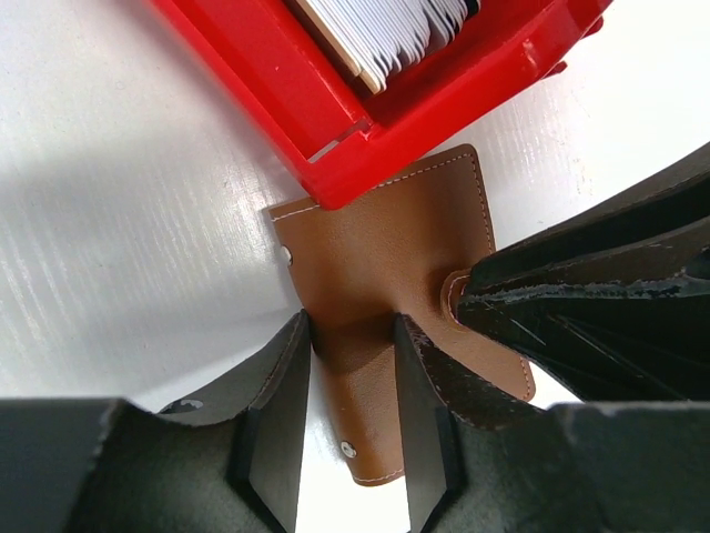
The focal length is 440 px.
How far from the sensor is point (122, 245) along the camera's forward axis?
13.3cm

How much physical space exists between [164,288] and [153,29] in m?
0.078

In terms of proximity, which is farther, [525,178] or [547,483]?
[525,178]

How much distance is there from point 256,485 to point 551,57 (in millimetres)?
97

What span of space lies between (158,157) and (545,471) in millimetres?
134

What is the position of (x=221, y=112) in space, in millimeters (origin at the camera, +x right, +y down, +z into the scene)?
(-44, -51, 138)

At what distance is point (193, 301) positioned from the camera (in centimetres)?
14.2

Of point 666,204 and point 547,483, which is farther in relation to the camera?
point 666,204

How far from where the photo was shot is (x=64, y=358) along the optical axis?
13.1cm

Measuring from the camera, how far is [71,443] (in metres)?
0.032

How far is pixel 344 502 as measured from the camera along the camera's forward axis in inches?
6.71

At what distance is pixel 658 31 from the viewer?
0.651 feet

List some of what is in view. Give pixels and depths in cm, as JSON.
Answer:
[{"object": "wallet", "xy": [384, 267], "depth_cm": 14.8}, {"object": "red tray", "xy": [277, 83], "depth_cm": 10.8}]

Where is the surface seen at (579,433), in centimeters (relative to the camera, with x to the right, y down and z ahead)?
(1.7, 1.2, 3.3)

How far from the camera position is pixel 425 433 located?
80 mm

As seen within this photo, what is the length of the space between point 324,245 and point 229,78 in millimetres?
56

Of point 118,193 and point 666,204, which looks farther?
point 118,193

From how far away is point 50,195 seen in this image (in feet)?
0.410
